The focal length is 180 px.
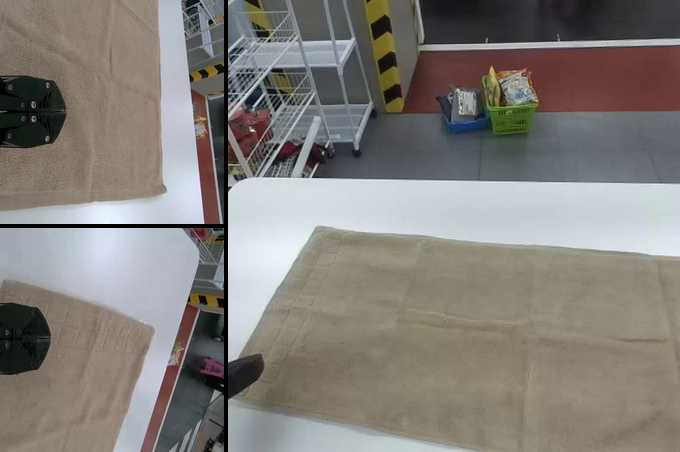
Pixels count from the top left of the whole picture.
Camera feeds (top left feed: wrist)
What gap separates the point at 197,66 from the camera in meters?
2.188

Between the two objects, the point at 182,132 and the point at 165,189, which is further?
the point at 182,132

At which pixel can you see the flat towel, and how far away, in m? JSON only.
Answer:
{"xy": [115, 126], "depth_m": 0.318}

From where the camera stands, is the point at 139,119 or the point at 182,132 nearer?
the point at 139,119

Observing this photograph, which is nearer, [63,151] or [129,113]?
[63,151]

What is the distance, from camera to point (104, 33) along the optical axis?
0.337 metres

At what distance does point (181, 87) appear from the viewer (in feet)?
1.712

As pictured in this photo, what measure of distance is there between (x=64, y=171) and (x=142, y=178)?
0.159 metres

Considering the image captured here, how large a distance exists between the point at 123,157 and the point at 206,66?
7.188 ft

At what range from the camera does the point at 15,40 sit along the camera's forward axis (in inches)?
9.00

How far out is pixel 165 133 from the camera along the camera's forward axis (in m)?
0.424

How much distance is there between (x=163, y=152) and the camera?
0.403 m

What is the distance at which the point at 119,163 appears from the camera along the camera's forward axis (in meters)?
0.309

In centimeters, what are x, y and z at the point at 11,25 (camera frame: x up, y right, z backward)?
(10.3, -12.0, -22.8)

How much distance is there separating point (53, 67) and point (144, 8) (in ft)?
1.071

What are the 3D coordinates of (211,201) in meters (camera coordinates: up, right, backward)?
(-1.227, 1.358, -2.383)

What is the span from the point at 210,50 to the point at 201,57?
233mm

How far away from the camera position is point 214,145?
280.1cm
